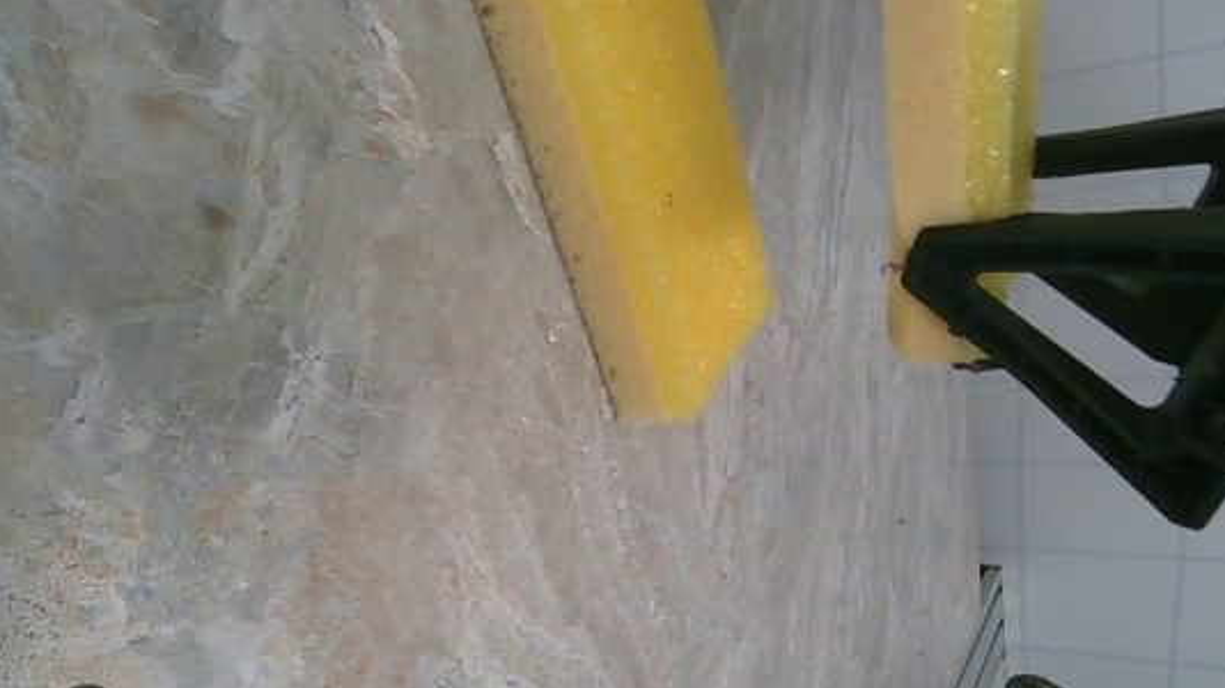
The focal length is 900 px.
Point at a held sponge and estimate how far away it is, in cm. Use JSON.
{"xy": [964, 74], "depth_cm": 16.7}
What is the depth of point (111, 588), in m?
0.13
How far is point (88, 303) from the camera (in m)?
0.12
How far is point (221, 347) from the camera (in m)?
0.14
